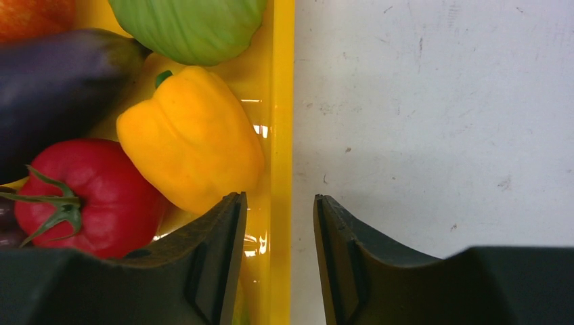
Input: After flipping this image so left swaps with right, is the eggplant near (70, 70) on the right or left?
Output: right
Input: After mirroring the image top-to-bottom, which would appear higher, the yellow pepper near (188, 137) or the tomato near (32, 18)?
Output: the yellow pepper
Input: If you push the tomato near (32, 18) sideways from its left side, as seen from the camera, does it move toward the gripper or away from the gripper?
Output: toward the gripper
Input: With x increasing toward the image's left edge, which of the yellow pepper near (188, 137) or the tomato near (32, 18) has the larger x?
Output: the tomato
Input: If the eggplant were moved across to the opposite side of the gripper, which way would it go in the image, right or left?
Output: right
